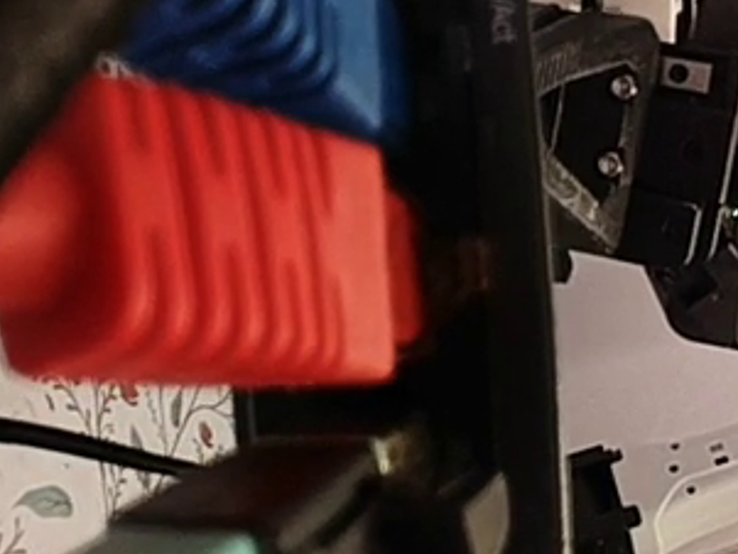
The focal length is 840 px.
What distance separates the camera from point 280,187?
55 mm

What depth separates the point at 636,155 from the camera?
0.728ft

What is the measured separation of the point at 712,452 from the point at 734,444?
1.4 cm

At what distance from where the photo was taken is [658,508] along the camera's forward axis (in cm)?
45.8

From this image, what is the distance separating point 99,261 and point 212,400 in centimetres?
33.6

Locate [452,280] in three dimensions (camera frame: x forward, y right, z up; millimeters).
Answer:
(75, 7, 0)

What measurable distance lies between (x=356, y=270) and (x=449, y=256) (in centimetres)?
1.5

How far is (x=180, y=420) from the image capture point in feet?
1.099

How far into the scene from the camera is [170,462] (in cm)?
31.2

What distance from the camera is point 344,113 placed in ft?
0.209

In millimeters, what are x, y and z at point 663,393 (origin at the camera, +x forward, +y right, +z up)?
(707, 260, -105)

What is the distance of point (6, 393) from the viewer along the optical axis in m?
0.236

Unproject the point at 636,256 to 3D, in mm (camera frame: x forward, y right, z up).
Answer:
(230, 76, 6)

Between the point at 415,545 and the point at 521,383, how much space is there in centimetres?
1.9

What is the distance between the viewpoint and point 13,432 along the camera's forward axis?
0.233 m

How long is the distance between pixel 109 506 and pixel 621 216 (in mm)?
188

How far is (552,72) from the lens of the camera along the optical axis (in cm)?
18.3

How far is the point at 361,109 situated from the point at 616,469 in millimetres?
464
